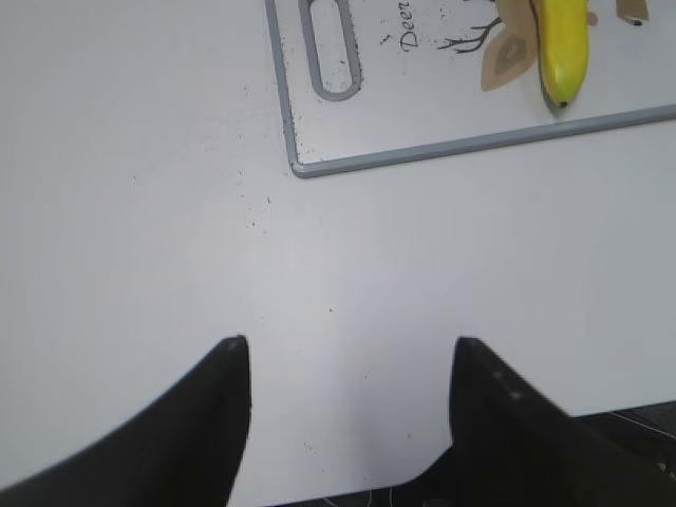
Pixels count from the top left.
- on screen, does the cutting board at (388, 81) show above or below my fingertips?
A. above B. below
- A. above
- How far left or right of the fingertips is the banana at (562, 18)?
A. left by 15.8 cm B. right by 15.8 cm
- B. right by 15.8 cm
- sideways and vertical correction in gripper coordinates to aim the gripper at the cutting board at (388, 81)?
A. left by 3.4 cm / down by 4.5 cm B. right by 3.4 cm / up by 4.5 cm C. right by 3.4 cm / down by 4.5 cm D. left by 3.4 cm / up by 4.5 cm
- B. right by 3.4 cm / up by 4.5 cm
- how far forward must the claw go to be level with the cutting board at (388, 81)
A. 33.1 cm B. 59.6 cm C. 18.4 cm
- A. 33.1 cm
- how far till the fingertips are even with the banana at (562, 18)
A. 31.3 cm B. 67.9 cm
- A. 31.3 cm
